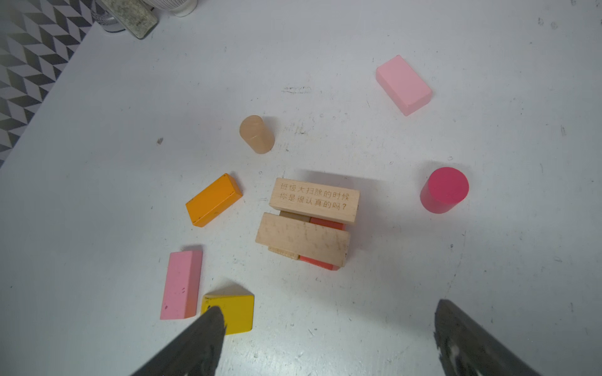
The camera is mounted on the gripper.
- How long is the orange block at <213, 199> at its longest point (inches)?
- Around 2.4 in
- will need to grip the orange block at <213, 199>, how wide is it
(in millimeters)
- Around 31 mm
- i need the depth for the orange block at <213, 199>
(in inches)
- Around 8.9 in
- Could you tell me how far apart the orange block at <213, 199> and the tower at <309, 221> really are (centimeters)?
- Around 11.7 cm
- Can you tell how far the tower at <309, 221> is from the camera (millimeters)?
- Around 181 mm
